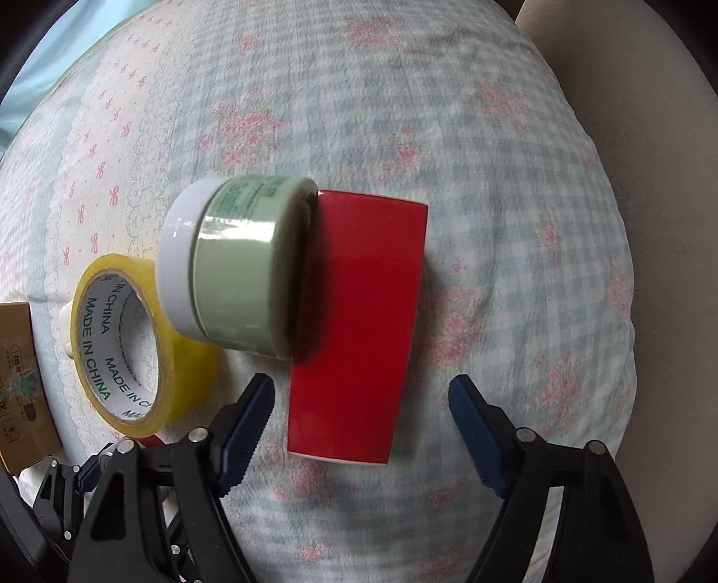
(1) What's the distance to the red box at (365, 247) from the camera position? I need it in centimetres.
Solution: It's roughly 9.2 cm from the lens.
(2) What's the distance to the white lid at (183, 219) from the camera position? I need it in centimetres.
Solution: It's roughly 6.9 cm from the lens.
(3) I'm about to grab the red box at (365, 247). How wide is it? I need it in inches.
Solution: Best guess: 1.6 in.
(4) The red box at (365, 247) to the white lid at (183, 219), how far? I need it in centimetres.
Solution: approx 6.1 cm
